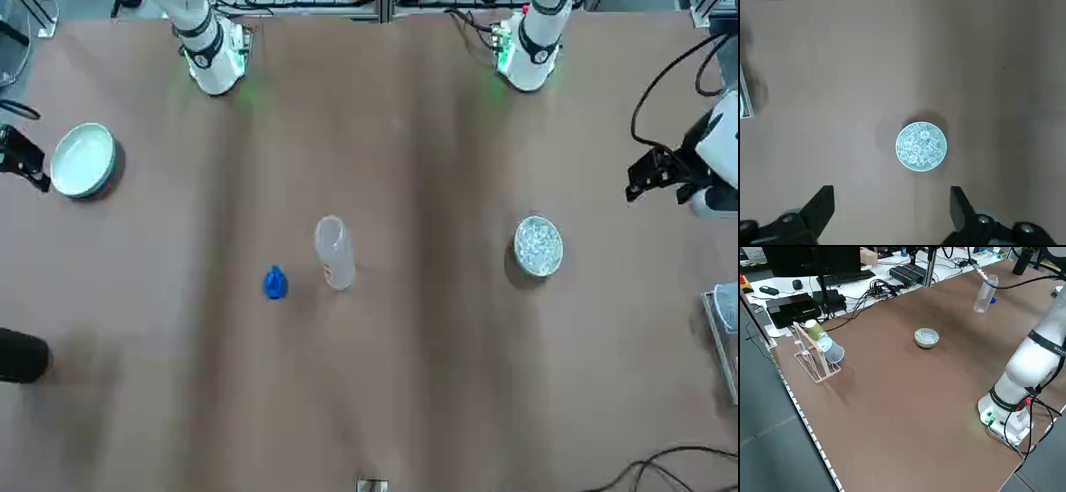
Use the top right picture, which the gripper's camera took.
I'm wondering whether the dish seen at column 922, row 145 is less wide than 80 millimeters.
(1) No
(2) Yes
(1)
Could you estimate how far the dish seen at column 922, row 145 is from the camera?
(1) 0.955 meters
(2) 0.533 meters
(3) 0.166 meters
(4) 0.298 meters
(2)
